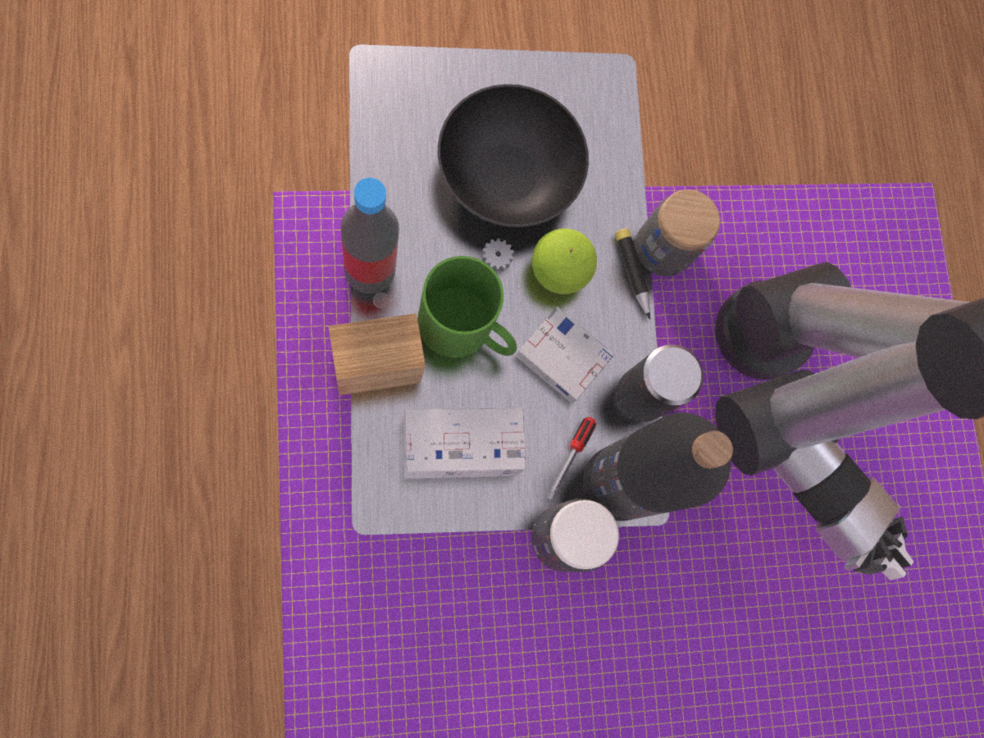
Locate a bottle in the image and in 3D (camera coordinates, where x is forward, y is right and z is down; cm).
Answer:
(660,468), at (84.1, 15.0, 8.9)

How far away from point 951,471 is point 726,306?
34.5cm

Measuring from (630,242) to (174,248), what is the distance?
121.0 cm

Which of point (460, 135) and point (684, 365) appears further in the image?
point (460, 135)

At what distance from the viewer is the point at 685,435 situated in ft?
2.713

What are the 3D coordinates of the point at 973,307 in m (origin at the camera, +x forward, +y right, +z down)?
(0.744, 0.380, -0.049)

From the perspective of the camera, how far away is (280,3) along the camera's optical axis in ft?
7.058

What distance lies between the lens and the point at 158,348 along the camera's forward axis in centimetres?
195.3

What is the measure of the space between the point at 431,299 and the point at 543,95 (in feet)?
0.913

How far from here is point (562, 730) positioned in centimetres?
102.8

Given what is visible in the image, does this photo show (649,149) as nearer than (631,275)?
No

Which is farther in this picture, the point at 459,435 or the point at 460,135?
the point at 460,135

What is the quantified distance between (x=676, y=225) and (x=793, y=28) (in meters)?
1.522

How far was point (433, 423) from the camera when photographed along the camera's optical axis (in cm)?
100.7

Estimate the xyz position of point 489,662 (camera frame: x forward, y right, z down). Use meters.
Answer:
(1.033, -0.003, 0.322)

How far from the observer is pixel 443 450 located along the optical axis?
1.003m

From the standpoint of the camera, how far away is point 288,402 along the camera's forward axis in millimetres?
1065

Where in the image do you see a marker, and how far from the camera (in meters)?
(633,268), 1.133 meters

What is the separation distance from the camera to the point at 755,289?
1.031 metres
